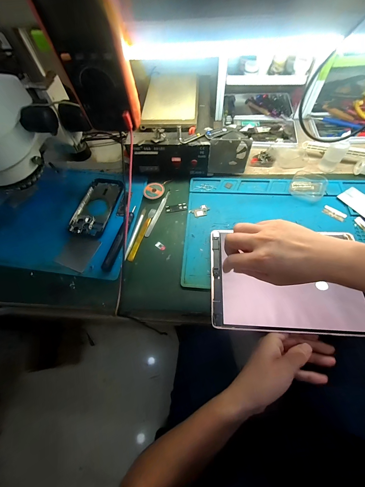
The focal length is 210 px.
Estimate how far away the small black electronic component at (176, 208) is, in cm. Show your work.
Edges: (165, 210), (187, 206)
True size parallel to the image plane ≈ 4.7 cm
Size in pixels = √((187 - 165)² + (210 - 206)²) = 22 px
Depth = focal length · true size / size in pixels = 210 · 4.7 / 22 = 44.9 cm
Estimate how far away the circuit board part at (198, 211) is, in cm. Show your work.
Edges: (193, 215), (209, 208)
True size parallel to the image plane ≈ 3.5 cm
Size in pixels = √((209 - 193)² + (215 - 208)²) = 17 px
Depth = focal length · true size / size in pixels = 210 · 3.5 / 17 = 43.2 cm
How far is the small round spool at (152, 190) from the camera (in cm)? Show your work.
Edges: (143, 191), (165, 190)
True size parallel to the image plane ≈ 4.7 cm
Size in pixels = √((165 - 143)² + (191 - 190)²) = 22 px
Depth = focal length · true size / size in pixels = 210 · 4.7 / 22 = 44.9 cm
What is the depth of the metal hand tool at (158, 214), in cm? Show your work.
Edges: (169, 191), (145, 237)
True size parallel to the image plane ≈ 10.6 cm
Size in pixels = √((169 - 145)² + (237 - 191)²) = 52 px
Depth = focal length · true size / size in pixels = 210 · 10.6 / 52 = 42.8 cm
